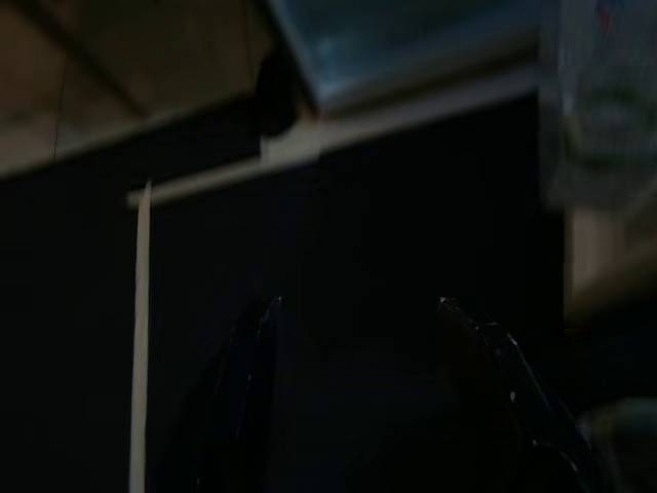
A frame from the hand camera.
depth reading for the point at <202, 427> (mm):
66
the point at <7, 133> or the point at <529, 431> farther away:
point at <7, 133>
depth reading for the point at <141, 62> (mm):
812
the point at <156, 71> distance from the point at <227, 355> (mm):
902
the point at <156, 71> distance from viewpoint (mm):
832
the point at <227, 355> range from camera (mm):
79
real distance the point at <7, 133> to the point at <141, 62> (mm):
383
